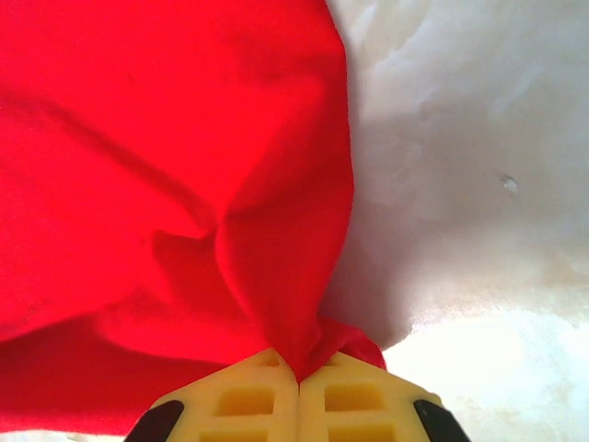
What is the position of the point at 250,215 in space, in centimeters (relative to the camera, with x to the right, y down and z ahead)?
(-1.7, -0.4, 14.4)

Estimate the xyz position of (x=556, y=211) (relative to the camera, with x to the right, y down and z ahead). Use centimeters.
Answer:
(8.2, -0.4, 11.2)

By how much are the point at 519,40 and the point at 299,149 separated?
0.252 feet

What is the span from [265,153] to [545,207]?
0.098 m

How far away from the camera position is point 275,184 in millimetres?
141

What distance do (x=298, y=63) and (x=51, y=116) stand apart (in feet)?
0.443

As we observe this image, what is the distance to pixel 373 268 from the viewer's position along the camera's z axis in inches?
5.55

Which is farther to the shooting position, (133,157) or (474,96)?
(133,157)

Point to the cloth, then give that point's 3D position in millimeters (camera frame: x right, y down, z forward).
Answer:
(166, 166), at (-59, -27, 165)

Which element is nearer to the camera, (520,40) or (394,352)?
(520,40)

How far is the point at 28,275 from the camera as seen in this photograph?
216 millimetres

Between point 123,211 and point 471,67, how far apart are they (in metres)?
0.161

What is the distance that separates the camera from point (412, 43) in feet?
0.397

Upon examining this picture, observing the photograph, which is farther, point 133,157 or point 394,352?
point 133,157

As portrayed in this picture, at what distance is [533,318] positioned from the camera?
0.395ft

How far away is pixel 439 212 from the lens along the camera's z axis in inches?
5.00

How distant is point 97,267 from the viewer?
19.6cm

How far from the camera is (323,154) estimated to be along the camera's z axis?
0.136 m
